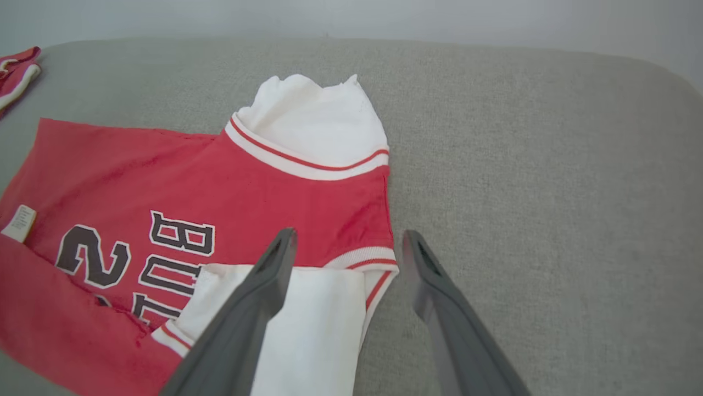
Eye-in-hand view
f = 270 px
### What's the depth of the spot at pixel [307, 314] in this frame? (Unit: m)
0.169 metres

### how far behind the spot at pixel [133, 85], depth-wise, is the spot at pixel [171, 40]? (Unit: m)
0.057 metres

### Distance, the spot at pixel [445, 71] to the spot at pixel [490, 230]? (Unit: m)
0.183 metres

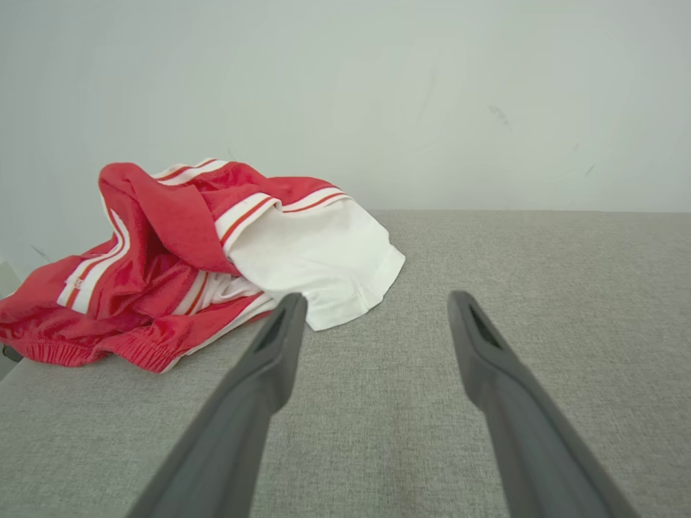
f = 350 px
### What's the depth of the spot at pixel [661, 77] in this frame? (Unit: m)
0.456 metres

### how far behind the spot at pixel [6, 455], depth-wise, is the spot at pixel [170, 150]? (Unit: m)
0.406 metres

### Distance, the spot at pixel [6, 455] to the spot at pixel [658, 167]? (Unit: m)
0.817 metres

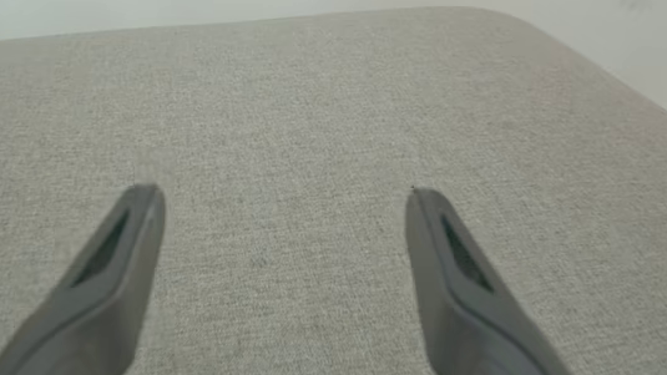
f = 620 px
### What's the depth of the spot at pixel [249, 239] in this frame? (Unit: m)
0.258 metres

### how far behind the spot at pixel [228, 247], depth-wise, is the spot at pixel [134, 113]? (Unit: m)
0.076 metres

### Distance, the spot at pixel [134, 113] to the spot at pixel [470, 208]? (Unit: m)
0.185 metres

